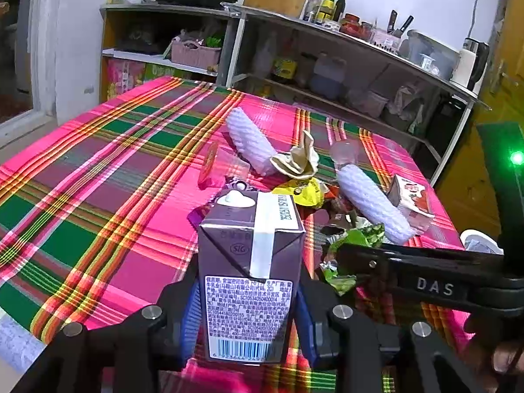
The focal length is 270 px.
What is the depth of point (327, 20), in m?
1.09
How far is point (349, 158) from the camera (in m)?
0.37
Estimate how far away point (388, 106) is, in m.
1.19
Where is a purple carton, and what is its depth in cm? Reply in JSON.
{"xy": [249, 268], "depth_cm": 9.1}
